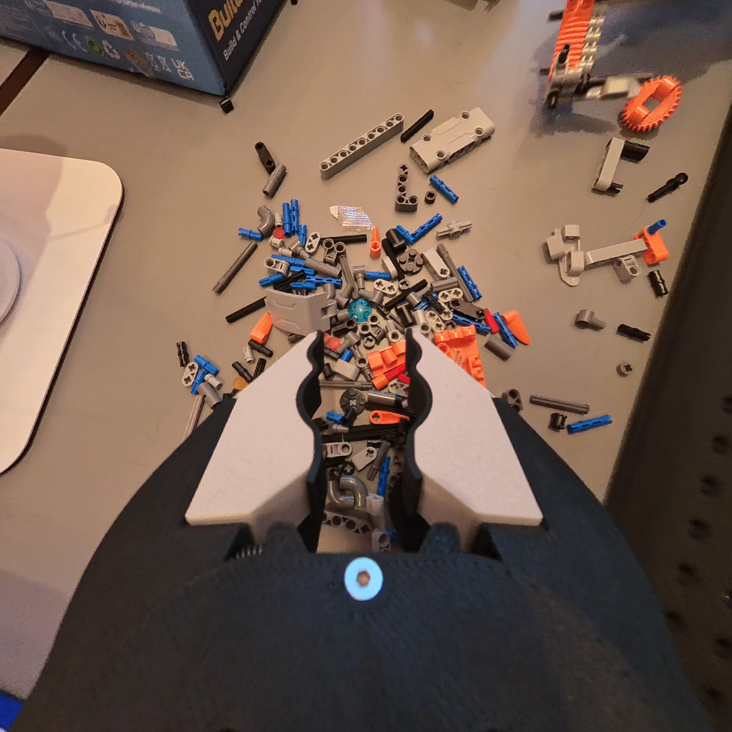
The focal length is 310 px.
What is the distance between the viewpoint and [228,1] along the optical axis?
20.5 centimetres

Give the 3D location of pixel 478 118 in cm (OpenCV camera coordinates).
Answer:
(7.9, -17.3, 21.4)

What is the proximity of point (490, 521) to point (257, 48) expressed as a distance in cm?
35.5

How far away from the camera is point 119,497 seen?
0.598 ft

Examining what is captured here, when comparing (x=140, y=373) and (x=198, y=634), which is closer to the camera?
(x=198, y=634)

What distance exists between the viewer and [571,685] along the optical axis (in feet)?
0.13

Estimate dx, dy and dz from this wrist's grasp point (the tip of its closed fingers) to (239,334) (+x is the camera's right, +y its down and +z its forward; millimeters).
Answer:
(-82, -5, 48)

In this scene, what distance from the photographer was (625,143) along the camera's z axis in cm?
20.5

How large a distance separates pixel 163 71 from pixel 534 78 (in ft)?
0.91

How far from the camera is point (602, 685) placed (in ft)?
0.13

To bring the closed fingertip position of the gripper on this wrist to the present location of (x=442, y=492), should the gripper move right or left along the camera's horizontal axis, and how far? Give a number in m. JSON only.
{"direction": "right", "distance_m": 0.016}

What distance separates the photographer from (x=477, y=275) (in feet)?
0.66

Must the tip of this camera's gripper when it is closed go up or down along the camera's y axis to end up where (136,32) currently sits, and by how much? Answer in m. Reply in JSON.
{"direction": "up", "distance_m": 0.213}

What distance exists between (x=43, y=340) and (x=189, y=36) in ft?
0.72

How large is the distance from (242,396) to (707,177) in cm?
31.7

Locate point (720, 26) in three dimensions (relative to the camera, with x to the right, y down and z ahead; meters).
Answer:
(0.262, -0.251, 0.227)

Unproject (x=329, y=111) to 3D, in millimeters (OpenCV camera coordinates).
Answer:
(-27, -190, 230)

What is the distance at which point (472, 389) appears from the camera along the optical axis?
3.80 inches

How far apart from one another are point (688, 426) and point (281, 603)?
21.1 centimetres

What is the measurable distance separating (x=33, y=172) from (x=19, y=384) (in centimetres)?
16.0

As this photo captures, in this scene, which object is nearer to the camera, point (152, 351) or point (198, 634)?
point (198, 634)

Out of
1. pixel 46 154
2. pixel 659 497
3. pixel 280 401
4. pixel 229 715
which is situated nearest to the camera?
pixel 229 715

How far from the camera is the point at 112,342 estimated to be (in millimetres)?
202

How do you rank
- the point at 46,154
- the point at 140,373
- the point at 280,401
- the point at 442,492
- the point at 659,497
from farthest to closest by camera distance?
the point at 46,154 > the point at 140,373 > the point at 659,497 > the point at 280,401 > the point at 442,492

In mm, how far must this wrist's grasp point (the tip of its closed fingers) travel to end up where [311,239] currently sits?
95

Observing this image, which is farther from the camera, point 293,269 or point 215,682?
point 293,269

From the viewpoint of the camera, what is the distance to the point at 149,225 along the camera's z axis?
0.715ft
